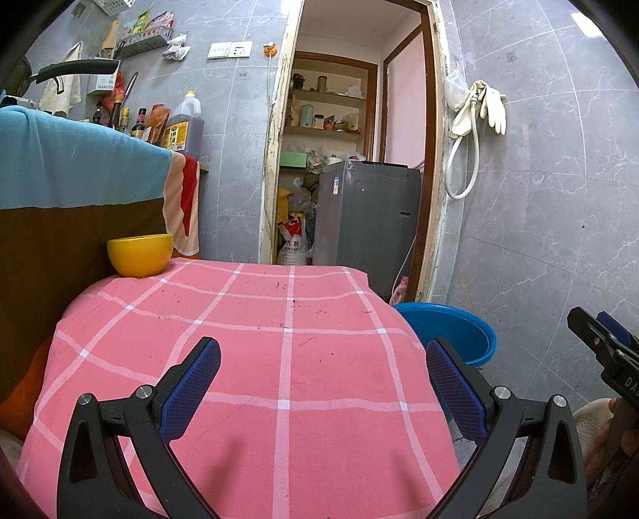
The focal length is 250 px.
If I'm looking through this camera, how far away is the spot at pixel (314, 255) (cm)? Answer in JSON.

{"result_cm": 171.4}

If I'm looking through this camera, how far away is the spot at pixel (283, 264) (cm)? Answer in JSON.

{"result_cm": 179.5}

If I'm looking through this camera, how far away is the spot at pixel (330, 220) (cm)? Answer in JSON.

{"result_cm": 139.7}

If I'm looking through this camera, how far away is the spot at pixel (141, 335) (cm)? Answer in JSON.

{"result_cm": 20.2}

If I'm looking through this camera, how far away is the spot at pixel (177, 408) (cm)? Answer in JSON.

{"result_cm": 6.5}

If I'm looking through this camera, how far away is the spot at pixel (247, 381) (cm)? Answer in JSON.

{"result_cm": 18.2}

